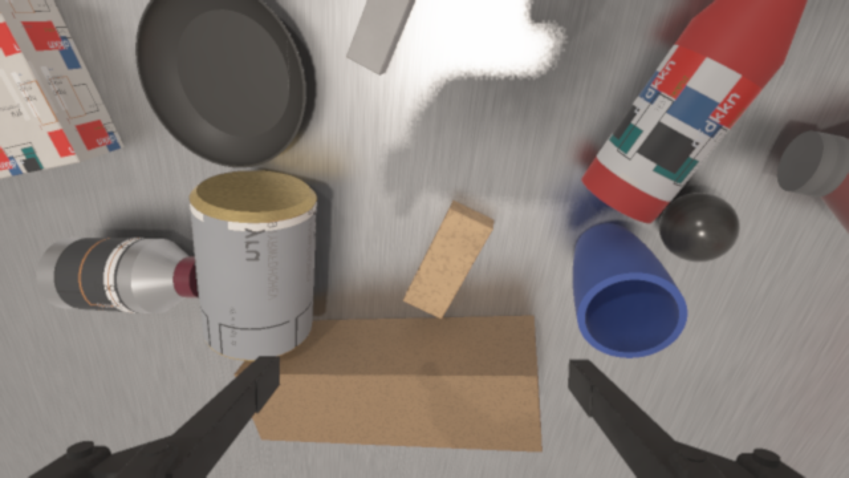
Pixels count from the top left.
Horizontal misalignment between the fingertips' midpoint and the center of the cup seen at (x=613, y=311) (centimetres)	10 cm
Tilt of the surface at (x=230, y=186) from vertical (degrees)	0°
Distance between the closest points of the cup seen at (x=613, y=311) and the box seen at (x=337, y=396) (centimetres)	4 cm
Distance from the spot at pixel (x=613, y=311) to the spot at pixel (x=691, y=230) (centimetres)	6 cm
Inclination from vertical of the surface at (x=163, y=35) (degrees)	54°
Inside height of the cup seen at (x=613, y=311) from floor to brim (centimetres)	7 cm
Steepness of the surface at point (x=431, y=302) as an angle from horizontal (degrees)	0°
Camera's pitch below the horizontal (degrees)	62°
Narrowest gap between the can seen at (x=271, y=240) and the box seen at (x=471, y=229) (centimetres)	6 cm
